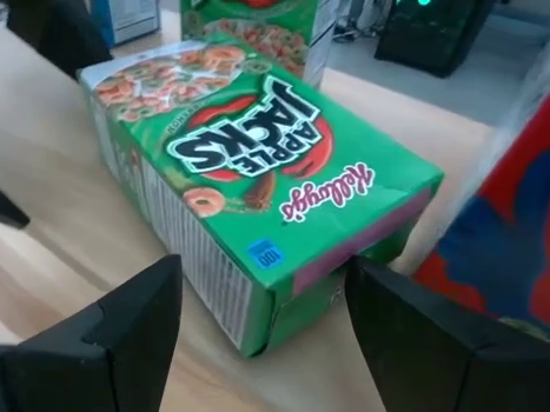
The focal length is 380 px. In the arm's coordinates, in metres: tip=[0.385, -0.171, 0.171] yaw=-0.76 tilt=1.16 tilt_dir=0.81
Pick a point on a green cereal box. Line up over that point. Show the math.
Green cereal box: pixel (273, 188)
Going straight down, the gripper lands at: (265, 271)
Offset right in the picture ≈ 0.003 m
Offset up in the picture ≈ 0.016 m
Picture right, in the arm's axes = (cos(yaw), sin(yaw)) = (cos(-0.76), sin(-0.76)) = (0.725, -0.689)
Picture up, in the arm's axes = (-sin(yaw), cos(yaw)) = (0.689, 0.725)
Move = offset right × picture right + offset up × picture up = 0.003 × (0.725, -0.689) + 0.016 × (0.689, 0.725) = (0.013, 0.010) m
Target = tip + move = (0.385, -0.171) + (0.013, 0.010) = (0.398, -0.161) m
Length of the move = √(0.013² + 0.010²) = 0.016 m
Already lined up (within 0.02 m)? 0.016 < 0.02, so yes
